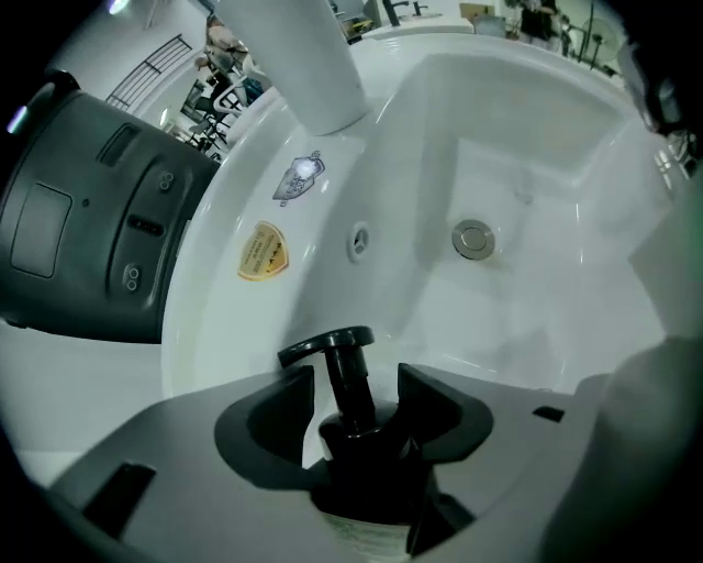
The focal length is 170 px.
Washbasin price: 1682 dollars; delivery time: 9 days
Q1. I need to know which is nearer the camera, the spot at pixel (433, 250) or the silvery crest sticker near (299, 177).
A1. The silvery crest sticker near (299, 177).

Q2. How far from the camera would you say the spot at pixel (468, 340) is? No need to be exact.
A2. Approx. 166 mm.

Q3. How much distance separates the camera from the spot at pixel (454, 234)? No need to be exact.
A3. Approx. 200 mm.

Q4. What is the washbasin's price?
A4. 1682 dollars

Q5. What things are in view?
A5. Sink, stickers, pump bottle, gripper, dark grey case

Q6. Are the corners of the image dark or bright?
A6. Dark

Q7. Pick the farther one: the spot at pixel (382, 242) or the gold shield-shaped sticker near (261, 252).
A7. The spot at pixel (382, 242).

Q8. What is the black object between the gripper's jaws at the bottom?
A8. A pump bottle

